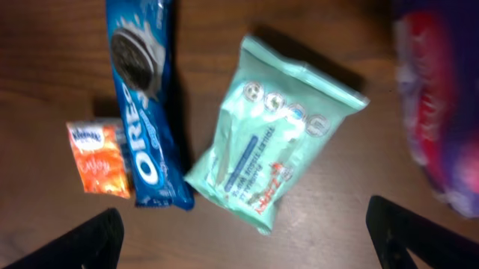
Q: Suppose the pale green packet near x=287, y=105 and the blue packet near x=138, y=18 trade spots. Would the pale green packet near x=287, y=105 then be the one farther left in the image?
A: yes
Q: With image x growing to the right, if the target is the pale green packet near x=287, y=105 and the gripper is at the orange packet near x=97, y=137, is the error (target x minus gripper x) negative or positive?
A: positive
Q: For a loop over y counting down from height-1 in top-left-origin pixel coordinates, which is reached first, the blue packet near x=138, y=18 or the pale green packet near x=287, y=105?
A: the pale green packet
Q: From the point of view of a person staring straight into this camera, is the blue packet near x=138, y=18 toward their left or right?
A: right
